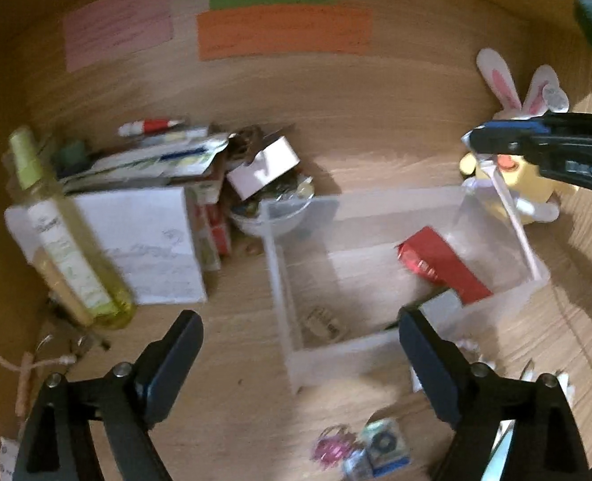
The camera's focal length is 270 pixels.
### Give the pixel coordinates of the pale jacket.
I can't spot any pale jacket.

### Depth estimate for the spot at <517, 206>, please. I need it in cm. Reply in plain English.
The distance from the camera to the spot at <517, 206> comes out to 27.5 cm.

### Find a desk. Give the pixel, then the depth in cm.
<235, 397>, 19.6 cm

